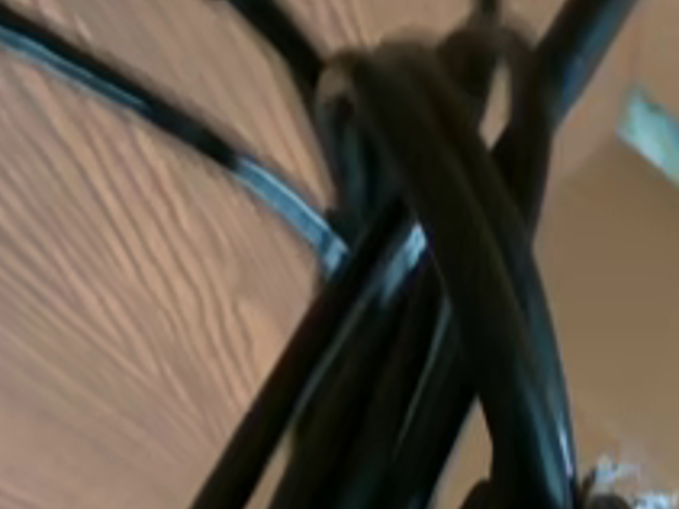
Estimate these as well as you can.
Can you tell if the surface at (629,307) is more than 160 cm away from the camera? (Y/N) N
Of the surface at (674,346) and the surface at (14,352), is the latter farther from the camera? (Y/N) N
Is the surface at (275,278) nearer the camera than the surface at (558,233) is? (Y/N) Y
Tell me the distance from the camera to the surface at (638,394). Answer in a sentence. As far as I can tell, the surface at (638,394) is 84.3 cm from the camera.
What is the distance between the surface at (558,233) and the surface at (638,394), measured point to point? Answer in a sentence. The surface at (558,233) and the surface at (638,394) are 16.1 cm apart.
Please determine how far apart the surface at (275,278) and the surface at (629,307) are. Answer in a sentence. In the real scene, the surface at (275,278) and the surface at (629,307) are separated by 35.2 cm, point to point.
